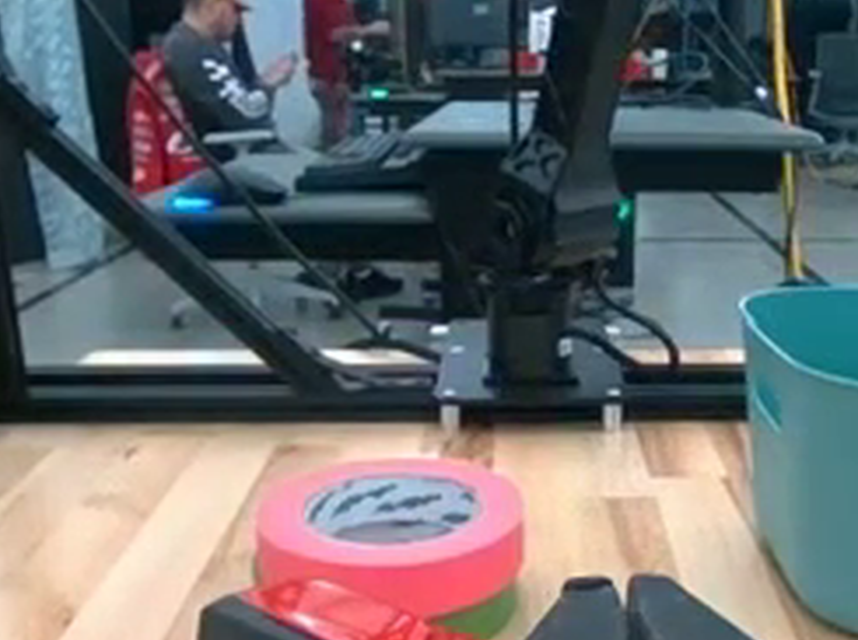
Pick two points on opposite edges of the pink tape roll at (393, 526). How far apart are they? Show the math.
Real size ≈ 11.1 cm
Edges: (260, 538), (523, 538)
Apparent size = 523 - 260 = 263 px
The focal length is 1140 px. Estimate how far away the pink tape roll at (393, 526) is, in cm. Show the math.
Distance from the camera = focal length · real size / apparent size = 1140 · 11.1 / 263 = 48.1 cm
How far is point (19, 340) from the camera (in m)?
0.778
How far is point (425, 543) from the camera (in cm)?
47.5
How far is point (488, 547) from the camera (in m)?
0.480
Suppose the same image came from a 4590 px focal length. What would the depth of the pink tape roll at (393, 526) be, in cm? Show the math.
Distance from the camera = focal length · real size / apparent size = 4590 · 11.1 / 263 = 193.7 cm
